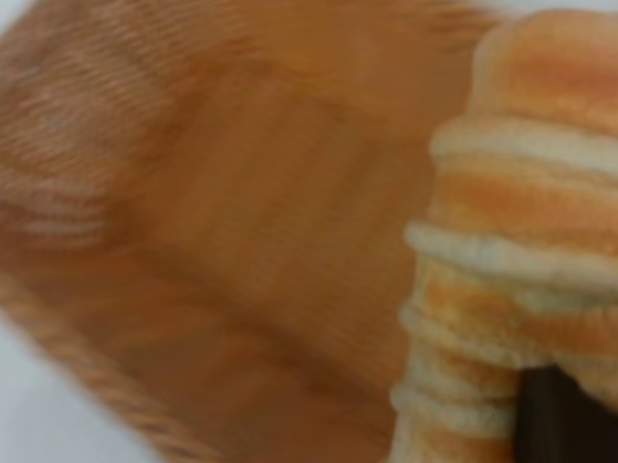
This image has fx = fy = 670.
Prompt: How far into the scene is pixel (531, 377), counting from the camera?
(1) 9.6 centimeters
(2) 1.0 centimeters
(3) 4.4 centimeters
(4) 2.1 centimeters
Response: (1)

Prompt: How far from the camera would you say pixel (352, 92) is?
(1) 32.5 centimeters
(2) 15.8 centimeters
Response: (1)

Prompt: From the camera, how far is pixel (10, 367)?
(1) 34.4 centimeters
(2) 63.5 centimeters
(3) 18.6 centimeters
Response: (1)

Prompt: I need to know if pixel (284, 255) is closer than 73 centimeters to the camera.
(1) Yes
(2) No
Response: (1)

Prompt: how far apart pixel (284, 255) and pixel (144, 93)
(1) 5.8 centimeters
(2) 11.0 centimeters
Response: (2)

Prompt: What is the distance between the camera and pixel (509, 382)?
(1) 20.8 centimeters
(2) 9.6 centimeters
(3) 45.1 centimeters
(4) 97.9 centimeters
Response: (2)

